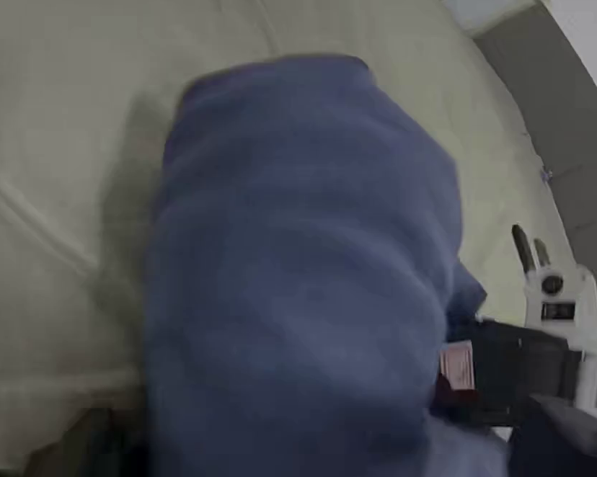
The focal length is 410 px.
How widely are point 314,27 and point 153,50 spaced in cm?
14.5

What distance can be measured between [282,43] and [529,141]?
105.4cm

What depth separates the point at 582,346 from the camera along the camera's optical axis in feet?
0.588

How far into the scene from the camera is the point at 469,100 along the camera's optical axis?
614 millimetres

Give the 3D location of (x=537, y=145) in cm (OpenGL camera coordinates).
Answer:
(68.9, 27.4, -102.9)

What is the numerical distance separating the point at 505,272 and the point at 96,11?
0.480 m

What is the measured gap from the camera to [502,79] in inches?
44.76

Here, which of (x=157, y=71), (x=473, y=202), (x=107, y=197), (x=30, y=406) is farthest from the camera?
(x=473, y=202)

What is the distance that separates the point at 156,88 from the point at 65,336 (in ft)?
0.281

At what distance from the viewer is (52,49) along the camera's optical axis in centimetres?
10.2

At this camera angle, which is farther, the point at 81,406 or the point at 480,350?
the point at 480,350

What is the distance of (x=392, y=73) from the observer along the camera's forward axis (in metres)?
0.343

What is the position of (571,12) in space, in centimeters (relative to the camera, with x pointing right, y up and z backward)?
(104.9, 91.1, -120.3)

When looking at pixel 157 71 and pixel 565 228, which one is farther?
pixel 565 228

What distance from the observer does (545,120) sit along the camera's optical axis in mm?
1025

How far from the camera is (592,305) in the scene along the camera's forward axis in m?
0.201

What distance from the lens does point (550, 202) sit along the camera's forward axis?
91.6 cm

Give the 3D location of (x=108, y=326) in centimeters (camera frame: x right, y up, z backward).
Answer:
(-4.8, -2.2, -9.5)

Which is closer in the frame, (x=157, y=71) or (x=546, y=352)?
(x=157, y=71)

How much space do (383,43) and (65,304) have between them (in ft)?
1.175

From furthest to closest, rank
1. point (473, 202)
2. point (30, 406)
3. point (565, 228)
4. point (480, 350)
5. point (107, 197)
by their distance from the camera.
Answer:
point (565, 228), point (473, 202), point (480, 350), point (107, 197), point (30, 406)

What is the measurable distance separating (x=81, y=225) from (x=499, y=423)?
0.603 ft

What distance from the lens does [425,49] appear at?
0.501 m
